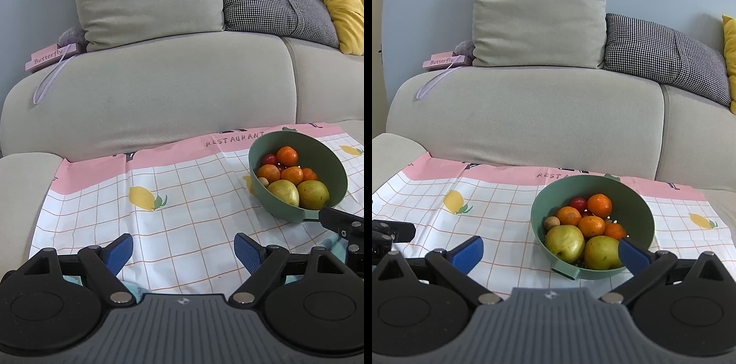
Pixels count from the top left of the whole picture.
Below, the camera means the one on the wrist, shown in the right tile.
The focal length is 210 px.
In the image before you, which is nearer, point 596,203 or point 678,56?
point 596,203

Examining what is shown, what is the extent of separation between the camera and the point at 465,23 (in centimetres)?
59.1

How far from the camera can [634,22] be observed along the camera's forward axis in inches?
19.77

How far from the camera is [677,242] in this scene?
355mm

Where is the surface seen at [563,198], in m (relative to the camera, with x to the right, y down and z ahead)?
(0.017, 0.032, 0.394)

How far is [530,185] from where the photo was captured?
0.499m

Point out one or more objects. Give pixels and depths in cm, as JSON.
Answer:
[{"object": "sofa backrest", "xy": [527, 121], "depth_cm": 57.0}, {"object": "green bowl", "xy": [644, 224], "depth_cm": 32.3}, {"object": "red fruit", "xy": [579, 203], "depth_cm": 38.7}, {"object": "small brown fruit", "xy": [552, 223], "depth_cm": 34.9}, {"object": "checked cloth", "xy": [499, 213], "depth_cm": 41.5}]

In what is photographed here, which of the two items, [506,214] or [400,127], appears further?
[400,127]

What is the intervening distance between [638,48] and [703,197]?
0.484m

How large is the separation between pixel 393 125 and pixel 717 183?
1207 millimetres

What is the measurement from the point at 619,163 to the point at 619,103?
174mm

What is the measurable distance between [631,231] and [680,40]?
2.118 ft

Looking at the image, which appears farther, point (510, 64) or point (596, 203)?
point (510, 64)

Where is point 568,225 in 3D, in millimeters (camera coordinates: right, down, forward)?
(24, 68, 328)

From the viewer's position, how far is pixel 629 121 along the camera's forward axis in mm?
554

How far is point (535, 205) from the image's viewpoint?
33.2 cm

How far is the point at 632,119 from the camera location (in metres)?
0.552

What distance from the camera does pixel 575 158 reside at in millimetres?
589
